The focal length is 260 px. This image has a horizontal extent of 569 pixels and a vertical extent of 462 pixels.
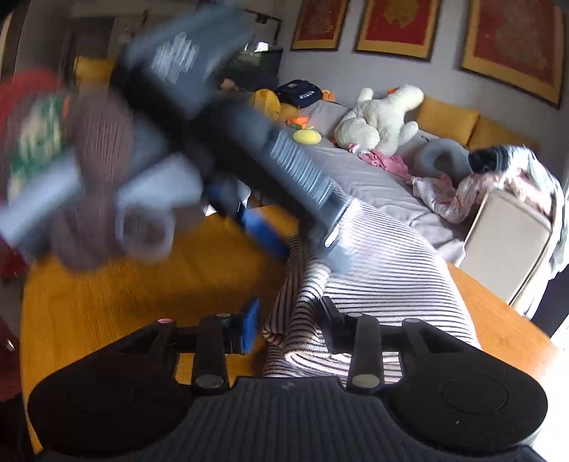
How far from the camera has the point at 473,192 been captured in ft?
2.186

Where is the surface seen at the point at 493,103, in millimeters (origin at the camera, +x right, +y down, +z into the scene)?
(1165, -782, 1016)

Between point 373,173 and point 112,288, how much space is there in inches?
42.50

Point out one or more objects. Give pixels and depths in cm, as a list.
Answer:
- wooden table [106,302]: 18.2 cm

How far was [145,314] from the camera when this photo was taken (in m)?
0.185

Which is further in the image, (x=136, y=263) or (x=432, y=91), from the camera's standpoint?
(x=432, y=91)

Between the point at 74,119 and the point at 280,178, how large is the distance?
0.106 m

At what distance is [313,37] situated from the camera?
77.39 inches

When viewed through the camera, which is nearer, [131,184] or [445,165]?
[131,184]

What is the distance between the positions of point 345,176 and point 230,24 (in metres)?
0.960

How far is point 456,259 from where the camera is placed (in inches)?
25.98

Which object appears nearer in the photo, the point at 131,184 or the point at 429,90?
the point at 131,184

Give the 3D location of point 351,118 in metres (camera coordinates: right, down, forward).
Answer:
(0.394, -0.753, 1.484)

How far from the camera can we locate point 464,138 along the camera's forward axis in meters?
1.144

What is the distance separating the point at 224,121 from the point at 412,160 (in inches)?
53.88

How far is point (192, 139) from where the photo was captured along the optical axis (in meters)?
0.125

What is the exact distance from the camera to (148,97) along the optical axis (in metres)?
0.107

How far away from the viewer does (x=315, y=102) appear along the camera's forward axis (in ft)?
6.092
